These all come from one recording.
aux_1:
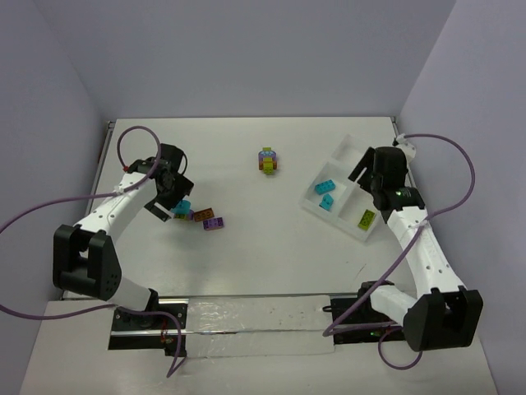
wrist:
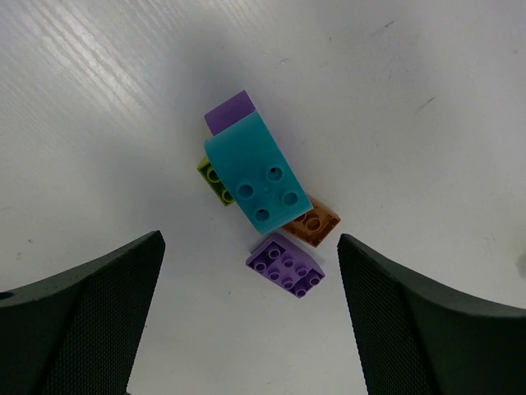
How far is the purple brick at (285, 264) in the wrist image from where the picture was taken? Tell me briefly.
Roughly 10.0 inches from the viewpoint.
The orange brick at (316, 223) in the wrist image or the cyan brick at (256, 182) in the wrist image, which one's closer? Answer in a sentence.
The cyan brick sits closer.
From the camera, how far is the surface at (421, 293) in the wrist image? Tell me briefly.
Approximately 3.1 inches.
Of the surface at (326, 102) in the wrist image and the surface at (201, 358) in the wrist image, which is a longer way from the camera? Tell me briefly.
Farther: the surface at (201, 358) in the wrist image
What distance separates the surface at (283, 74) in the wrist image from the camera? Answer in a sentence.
That's 8.0 inches.
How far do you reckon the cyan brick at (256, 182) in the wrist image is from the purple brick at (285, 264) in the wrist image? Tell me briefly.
roughly 4.7 inches
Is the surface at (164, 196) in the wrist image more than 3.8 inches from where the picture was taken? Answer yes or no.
yes
